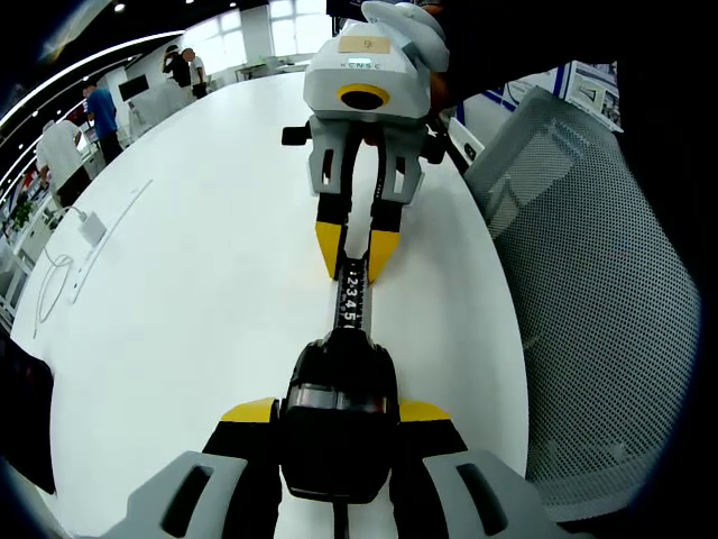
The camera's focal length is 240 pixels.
depth of the point at x=552, y=281 ... 172mm
the point at x=287, y=266 / the point at x=421, y=274 distance ... 121mm
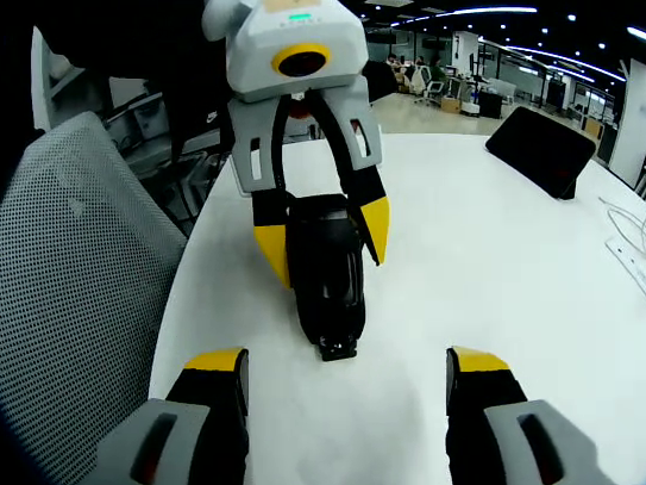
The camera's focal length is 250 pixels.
depth of the point at x=458, y=124 ... 3011mm
the point at x=208, y=215 / the point at x=396, y=316 distance ... 268mm
